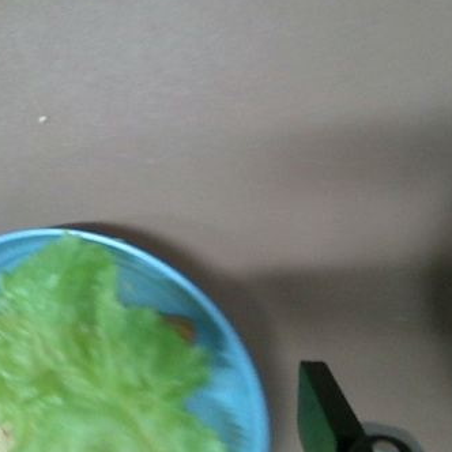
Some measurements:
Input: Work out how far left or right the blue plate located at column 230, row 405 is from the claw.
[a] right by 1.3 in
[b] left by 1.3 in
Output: a
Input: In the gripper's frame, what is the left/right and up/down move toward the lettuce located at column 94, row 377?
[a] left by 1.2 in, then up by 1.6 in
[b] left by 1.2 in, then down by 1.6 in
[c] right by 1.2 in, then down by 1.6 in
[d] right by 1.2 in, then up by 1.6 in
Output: b
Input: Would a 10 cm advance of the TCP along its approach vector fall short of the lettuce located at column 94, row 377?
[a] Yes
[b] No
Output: b
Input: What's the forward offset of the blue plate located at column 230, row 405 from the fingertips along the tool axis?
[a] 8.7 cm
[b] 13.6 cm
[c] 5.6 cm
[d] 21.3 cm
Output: a
